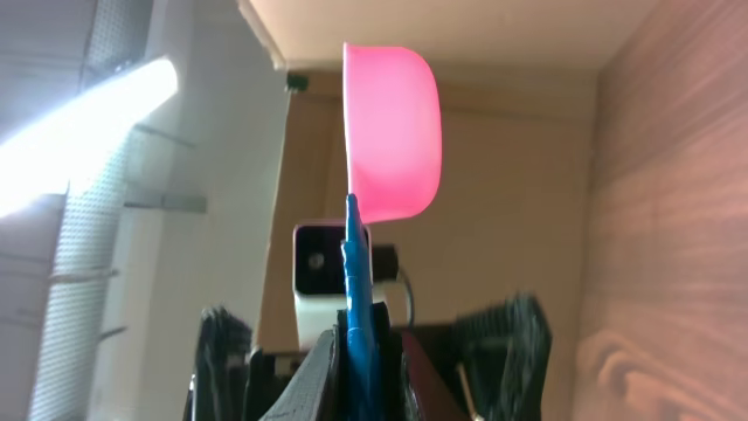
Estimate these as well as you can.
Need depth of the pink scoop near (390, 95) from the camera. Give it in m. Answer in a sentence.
From where the picture was taken, the pink scoop near (390, 95) is about 0.129m away.

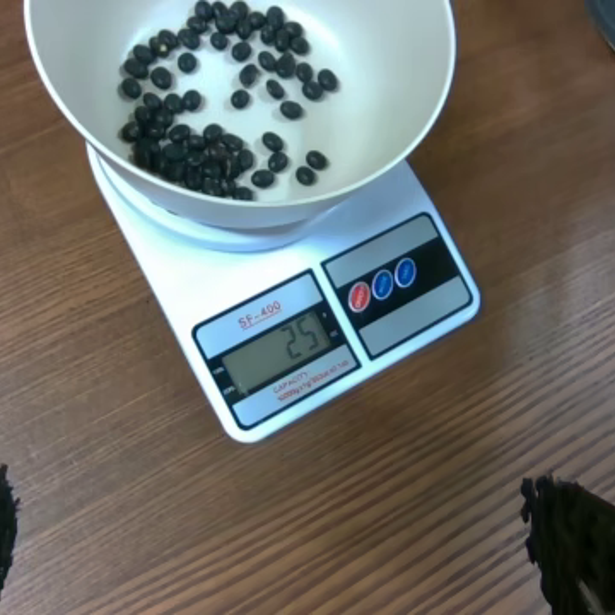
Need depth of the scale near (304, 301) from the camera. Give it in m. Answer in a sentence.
From where the picture was taken, the scale near (304, 301) is about 0.276m away.

